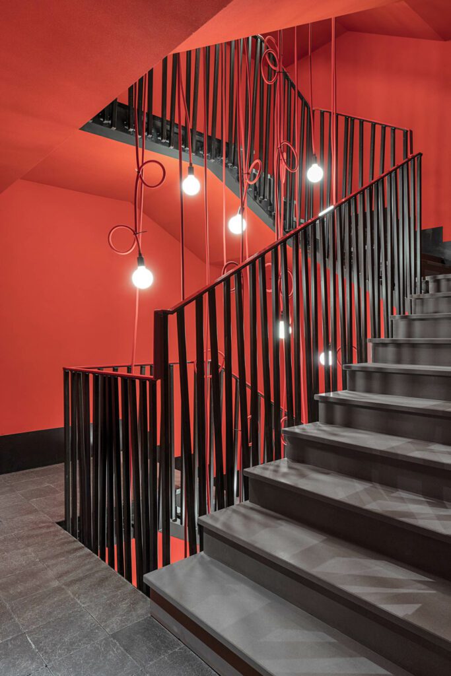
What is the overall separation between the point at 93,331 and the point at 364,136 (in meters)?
4.21

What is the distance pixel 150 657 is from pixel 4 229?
13.6ft

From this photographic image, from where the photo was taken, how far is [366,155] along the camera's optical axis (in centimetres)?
607

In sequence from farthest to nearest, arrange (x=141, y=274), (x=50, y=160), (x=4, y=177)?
(x=50, y=160), (x=4, y=177), (x=141, y=274)

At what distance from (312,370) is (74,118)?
72.3 inches

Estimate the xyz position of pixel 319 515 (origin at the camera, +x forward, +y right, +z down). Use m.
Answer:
(1.92, 0.40, 0.75)

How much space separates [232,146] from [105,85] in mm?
2482

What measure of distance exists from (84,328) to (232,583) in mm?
3872

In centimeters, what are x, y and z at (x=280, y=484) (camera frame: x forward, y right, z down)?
(205, 24, 66)

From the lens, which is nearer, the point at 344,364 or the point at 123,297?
the point at 344,364

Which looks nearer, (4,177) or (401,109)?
(4,177)

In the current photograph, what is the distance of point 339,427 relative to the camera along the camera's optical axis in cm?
242

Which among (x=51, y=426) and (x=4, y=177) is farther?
(x=51, y=426)

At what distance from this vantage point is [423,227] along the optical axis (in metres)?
5.59

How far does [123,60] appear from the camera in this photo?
5.72 feet

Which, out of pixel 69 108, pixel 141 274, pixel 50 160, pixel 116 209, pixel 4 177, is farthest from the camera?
pixel 116 209

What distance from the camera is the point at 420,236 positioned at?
3779mm

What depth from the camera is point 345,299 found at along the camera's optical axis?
2914 mm

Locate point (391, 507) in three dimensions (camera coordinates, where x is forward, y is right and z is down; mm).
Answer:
(1726, 623, 639)

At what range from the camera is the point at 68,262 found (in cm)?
505

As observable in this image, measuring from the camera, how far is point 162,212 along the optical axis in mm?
5715

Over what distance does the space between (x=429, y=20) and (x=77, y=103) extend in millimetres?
4751

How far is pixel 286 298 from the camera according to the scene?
2.46 metres
